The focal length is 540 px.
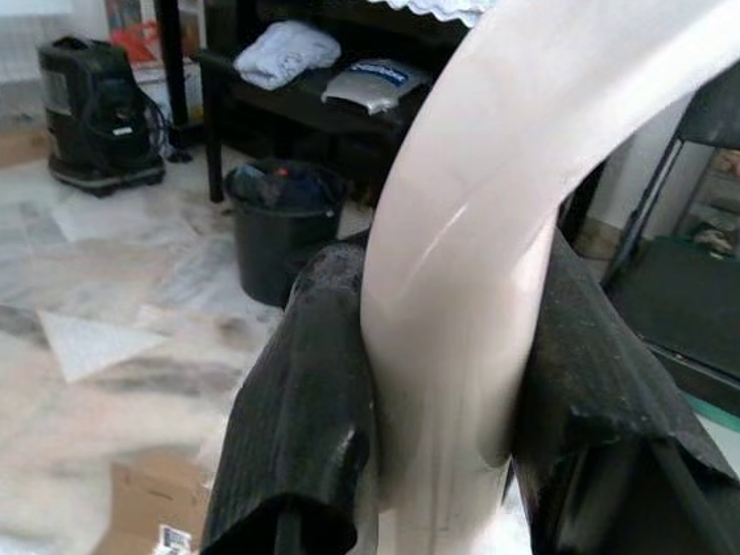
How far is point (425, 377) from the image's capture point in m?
0.063

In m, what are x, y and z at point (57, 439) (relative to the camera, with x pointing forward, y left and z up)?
(0.880, 0.513, -0.266)

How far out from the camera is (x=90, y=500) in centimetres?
80.7

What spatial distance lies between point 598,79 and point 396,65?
3.874 feet

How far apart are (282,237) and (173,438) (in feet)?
1.386

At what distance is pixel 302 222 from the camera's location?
105.3cm

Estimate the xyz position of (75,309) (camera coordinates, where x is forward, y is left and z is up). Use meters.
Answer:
(1.129, 0.621, -0.066)

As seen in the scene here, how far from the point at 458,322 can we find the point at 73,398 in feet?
3.453

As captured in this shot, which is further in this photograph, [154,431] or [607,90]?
[154,431]

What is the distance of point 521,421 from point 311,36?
1.316 metres

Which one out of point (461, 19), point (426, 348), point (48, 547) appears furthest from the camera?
point (461, 19)

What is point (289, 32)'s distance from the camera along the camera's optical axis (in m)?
1.230

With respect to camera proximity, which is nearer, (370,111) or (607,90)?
(607,90)

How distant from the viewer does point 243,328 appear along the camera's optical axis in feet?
3.710

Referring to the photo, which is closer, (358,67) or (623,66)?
(623,66)

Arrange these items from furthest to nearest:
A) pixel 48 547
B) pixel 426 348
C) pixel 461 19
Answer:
pixel 461 19, pixel 48 547, pixel 426 348

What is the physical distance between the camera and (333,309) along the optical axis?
67 millimetres

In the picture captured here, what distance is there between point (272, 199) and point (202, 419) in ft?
1.455

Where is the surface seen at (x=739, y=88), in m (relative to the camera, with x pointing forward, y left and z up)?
(0.786, -0.544, 0.278)

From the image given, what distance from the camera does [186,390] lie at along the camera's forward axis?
0.982 metres

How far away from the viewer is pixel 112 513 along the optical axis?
76.0cm

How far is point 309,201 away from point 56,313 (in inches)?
22.69

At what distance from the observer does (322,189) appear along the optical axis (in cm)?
115.6
